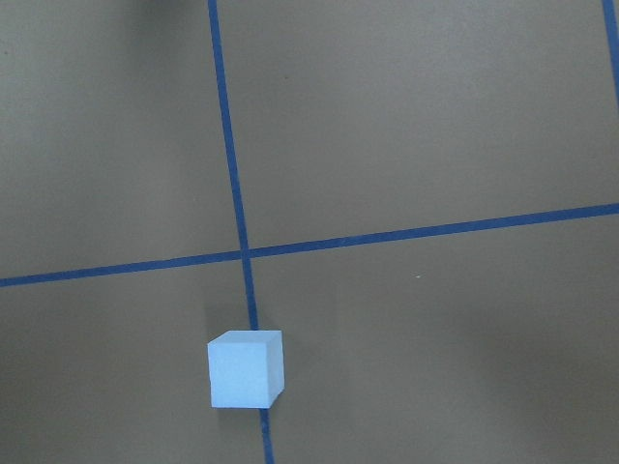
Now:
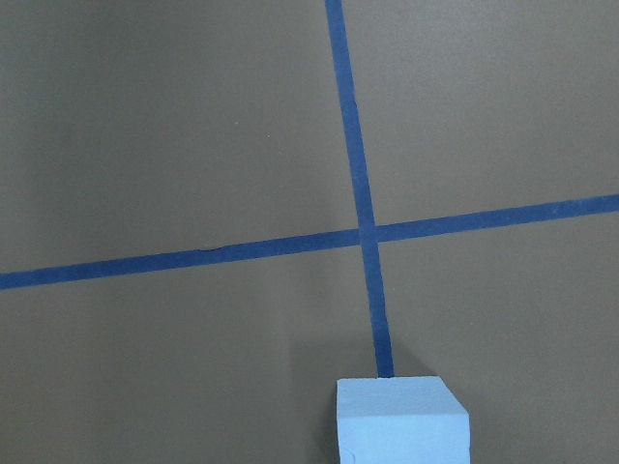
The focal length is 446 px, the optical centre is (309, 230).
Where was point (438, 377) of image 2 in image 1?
[280, 330]
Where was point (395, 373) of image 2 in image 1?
[258, 328]
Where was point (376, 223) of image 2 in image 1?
[249, 248]
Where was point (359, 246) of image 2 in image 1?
[240, 260]
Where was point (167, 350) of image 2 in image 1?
[144, 314]
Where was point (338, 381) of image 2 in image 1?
[227, 331]
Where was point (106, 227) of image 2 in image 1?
[114, 249]
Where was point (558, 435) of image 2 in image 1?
[343, 363]
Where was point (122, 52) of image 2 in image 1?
[120, 155]
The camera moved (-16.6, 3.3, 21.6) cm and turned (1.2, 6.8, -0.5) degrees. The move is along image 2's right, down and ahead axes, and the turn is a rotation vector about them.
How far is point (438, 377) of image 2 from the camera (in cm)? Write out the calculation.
Match in image 1: (280, 330)
Lens distortion: small
Without the rotation = (280, 330) rotated by (-1.2, -6.8, 0.5) degrees = (225, 341)
Shift in x = 225 - 438 = -213 px
Pixels from centre = 225 - 309 = -84 px
Depth = (focal length * move right - pixels from centre * move ahead) / shift = (446 * (-16.6) - (-84) * 21.6) / (-213) = (-7403.6 - (-1814.4)) / (-213) = -5589.2 / (-213) = 26.2 cm
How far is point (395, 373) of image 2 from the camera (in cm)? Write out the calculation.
Match in image 1: (258, 328)
Lens distortion: small
Without the rotation = (258, 328) rotated by (-1.2, -6.8, 0.5) degrees = (202, 339)
Shift in x = 202 - 395 = -193 px
Pixels from centre = 202 - 309 = -107 px
Depth = (focal length * move right - pixels from centre * move ahead) / shift = (446 * (-16.6) - (-107) * 21.6) / (-193) = (-7403.6 - (-2311.2)) / (-193) = -5092.4 / (-193) = 26.4 cm
